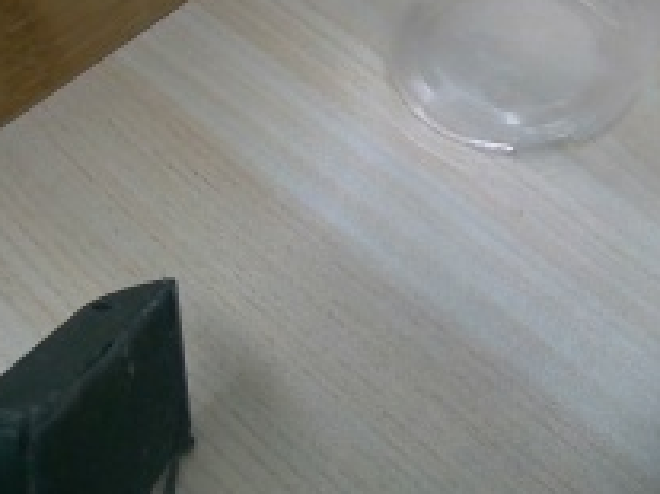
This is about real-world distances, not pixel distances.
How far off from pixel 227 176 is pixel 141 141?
0.061 ft

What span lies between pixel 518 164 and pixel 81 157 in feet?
0.26

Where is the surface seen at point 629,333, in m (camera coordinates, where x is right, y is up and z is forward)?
(0.047, -0.013, 0.104)

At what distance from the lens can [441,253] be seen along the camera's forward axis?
11.4 cm

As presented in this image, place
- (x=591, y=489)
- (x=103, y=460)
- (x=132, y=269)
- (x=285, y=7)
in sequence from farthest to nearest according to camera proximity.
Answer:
(x=285, y=7), (x=132, y=269), (x=591, y=489), (x=103, y=460)

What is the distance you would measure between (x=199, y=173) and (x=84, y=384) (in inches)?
2.60

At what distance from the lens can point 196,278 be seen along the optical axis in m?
0.12

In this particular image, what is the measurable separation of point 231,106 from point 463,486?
0.08 metres

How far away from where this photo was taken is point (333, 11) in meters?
0.15

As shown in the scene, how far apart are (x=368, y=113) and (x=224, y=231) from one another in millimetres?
35

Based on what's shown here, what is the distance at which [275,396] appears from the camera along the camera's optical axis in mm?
104

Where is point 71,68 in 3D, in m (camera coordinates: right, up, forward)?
(-0.049, 0.034, 0.139)

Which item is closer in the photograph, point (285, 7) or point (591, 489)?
point (591, 489)

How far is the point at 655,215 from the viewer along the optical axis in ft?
0.37

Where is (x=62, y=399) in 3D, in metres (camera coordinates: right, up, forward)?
(-0.023, -0.014, 0.063)

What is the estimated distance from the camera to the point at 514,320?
0.11 metres

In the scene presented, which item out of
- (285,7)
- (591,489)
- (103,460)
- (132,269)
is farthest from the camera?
(285,7)

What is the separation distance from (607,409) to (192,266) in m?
0.07

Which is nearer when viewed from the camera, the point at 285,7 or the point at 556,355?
the point at 556,355

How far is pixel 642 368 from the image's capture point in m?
0.10

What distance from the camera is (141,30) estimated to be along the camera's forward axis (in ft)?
0.48

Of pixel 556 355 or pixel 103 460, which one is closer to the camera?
pixel 103 460

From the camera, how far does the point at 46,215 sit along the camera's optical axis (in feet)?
0.41
